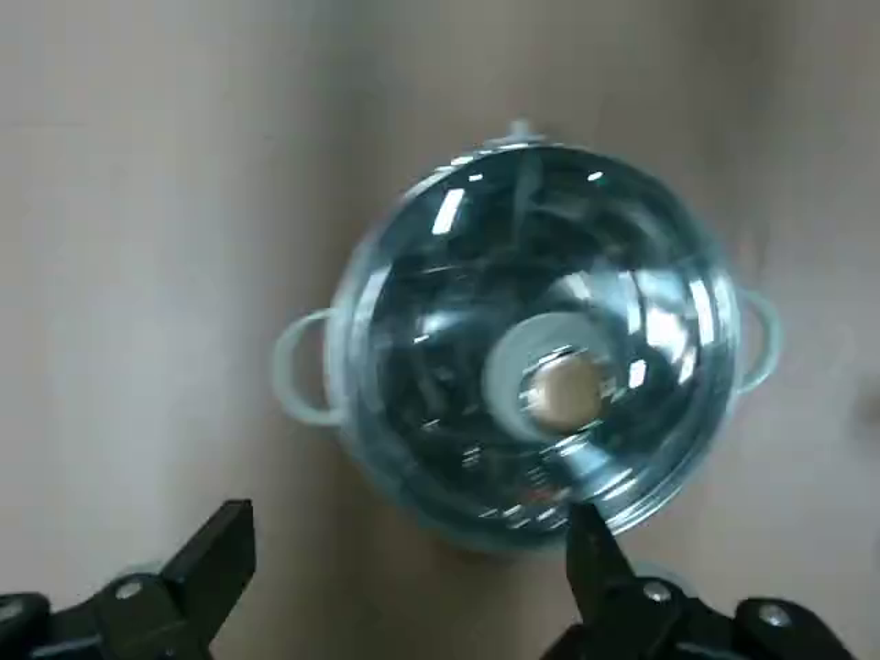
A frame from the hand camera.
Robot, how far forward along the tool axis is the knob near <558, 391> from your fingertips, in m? 0.091 m.
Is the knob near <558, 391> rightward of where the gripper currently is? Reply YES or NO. YES.
